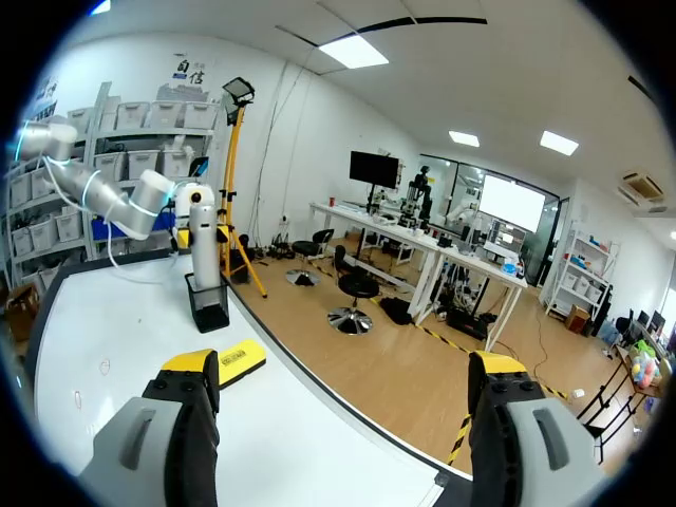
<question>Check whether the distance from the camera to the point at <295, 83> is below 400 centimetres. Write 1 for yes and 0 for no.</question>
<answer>1</answer>
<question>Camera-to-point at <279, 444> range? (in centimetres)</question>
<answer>~21 centimetres</answer>
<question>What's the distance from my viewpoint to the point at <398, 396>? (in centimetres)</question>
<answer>~113 centimetres</answer>
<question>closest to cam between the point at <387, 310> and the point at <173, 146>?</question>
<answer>The point at <173, 146></answer>
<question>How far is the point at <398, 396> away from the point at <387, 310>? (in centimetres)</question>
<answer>~98 centimetres</answer>
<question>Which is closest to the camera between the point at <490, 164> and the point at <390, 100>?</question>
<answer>The point at <390, 100></answer>
